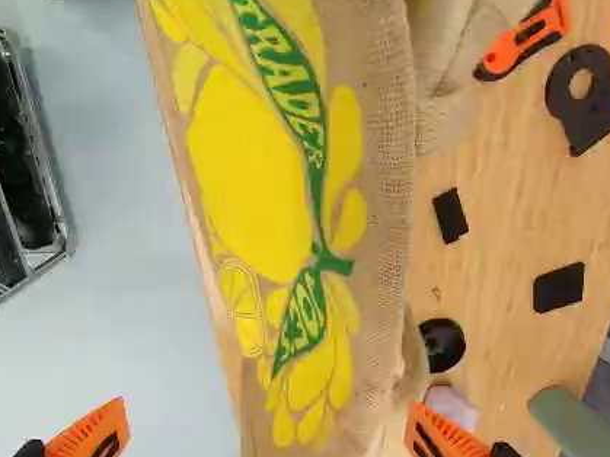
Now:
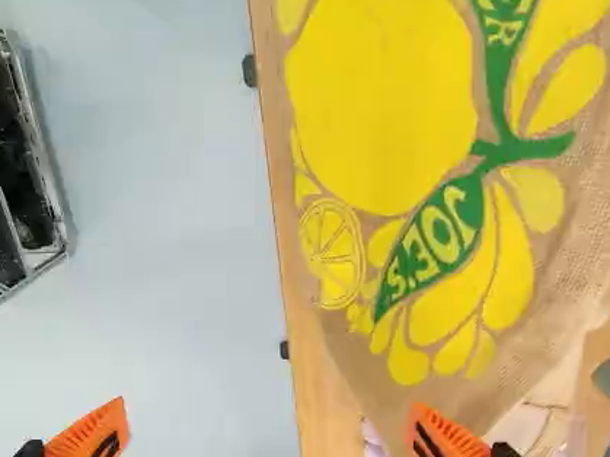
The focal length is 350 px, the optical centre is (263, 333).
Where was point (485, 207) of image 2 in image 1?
[325, 298]
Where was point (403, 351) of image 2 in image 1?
[283, 413]
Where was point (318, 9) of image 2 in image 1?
[202, 99]
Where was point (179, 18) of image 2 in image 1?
[143, 51]
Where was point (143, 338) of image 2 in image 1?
[121, 354]
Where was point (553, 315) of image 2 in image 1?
[361, 408]
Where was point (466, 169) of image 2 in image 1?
[311, 262]
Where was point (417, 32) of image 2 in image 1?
[267, 138]
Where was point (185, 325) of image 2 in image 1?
[162, 341]
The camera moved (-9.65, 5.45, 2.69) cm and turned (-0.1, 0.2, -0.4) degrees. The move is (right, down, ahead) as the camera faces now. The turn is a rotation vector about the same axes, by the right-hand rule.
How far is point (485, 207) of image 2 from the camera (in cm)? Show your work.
Same point in image 1: (325, 298)
Lens distortion: small
Corrected for the turn = (325, 298) rotated by (0.1, -0.2, 0.4) degrees = (324, 298)
Parallax in x = 324 − 485 = -161 px
Pixels from centre = 324 − 263 = 61 px
Depth = (focal length × move right − pixels from centre × move ahead) / parallax = (350 × (-9.65) − 61 × 2.69) / (-161) = (-3377.5 − 164.09) / (-161) = -3541.59 / (-161) = 22.0 cm
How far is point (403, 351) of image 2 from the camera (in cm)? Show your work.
Same point in image 1: (283, 413)
Lens distortion: small
Corrected for the turn = (283, 413) rotated by (0.1, -0.2, 0.4) degrees = (281, 412)
Parallax in x = 281 − 403 = -122 px
Pixels from centre = 281 − 263 = 18 px
Depth = (focal length × move right − pixels from centre × move ahead) / parallax = (350 × (-9.65) − 18 × 2.69) / (-122) = (-3377.5 − 48.42) / (-122) = -3425.92 / (-122) = 28.1 cm
